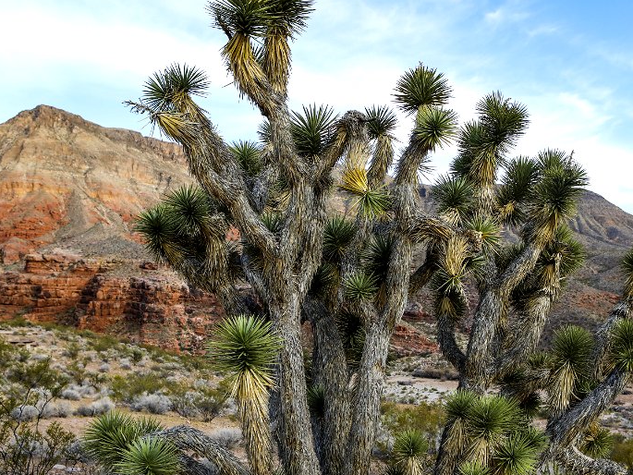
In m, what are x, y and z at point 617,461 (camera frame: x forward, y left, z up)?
(8.55, -5.93, -4.41)

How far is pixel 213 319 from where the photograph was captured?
127ft

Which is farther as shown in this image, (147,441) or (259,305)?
(259,305)

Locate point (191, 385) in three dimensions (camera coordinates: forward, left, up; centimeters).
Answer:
(1929, 509, -610)

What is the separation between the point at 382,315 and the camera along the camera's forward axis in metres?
5.51

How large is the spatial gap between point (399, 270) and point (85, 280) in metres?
40.1

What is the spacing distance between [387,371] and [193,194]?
3.37 m

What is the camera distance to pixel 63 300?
1529 inches

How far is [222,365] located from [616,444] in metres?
10.9

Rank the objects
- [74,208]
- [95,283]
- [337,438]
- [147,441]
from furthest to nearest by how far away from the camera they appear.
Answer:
[74,208]
[95,283]
[337,438]
[147,441]

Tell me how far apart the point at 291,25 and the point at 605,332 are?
5.69 metres

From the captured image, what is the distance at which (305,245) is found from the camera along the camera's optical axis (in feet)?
17.2

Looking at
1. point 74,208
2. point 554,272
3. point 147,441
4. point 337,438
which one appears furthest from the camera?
point 74,208

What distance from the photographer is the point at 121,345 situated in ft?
87.6

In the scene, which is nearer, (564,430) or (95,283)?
(564,430)

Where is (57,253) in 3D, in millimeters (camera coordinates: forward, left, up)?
(43588, 23055, -1514)

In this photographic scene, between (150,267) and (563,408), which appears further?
(150,267)

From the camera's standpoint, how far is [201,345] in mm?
32588

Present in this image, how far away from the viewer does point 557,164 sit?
6.85m

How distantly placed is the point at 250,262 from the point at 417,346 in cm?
3422

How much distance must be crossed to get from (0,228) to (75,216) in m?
7.30

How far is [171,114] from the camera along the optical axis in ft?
15.7

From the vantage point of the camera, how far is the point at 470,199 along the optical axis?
21.4ft
